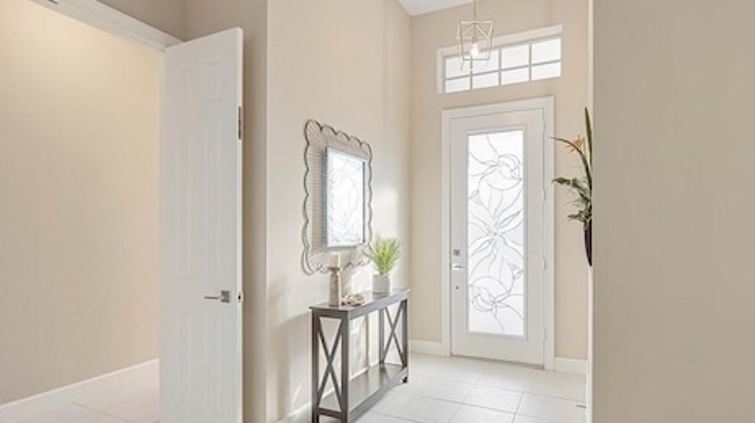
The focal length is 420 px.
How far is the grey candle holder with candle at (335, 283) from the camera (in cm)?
286.1
